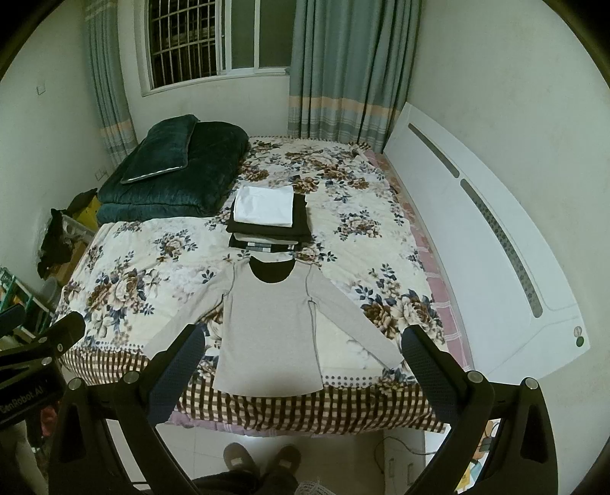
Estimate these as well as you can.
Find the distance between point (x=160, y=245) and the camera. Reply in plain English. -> Estimated at 86.3 cm.
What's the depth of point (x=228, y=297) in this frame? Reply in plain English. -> Around 74.8 cm.
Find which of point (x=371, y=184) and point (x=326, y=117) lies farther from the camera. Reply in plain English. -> Point (x=326, y=117) is further away.
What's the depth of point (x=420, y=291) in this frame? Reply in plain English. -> 81.0 cm or so.
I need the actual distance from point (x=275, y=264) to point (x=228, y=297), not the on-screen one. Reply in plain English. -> I'd say 20.8 cm.
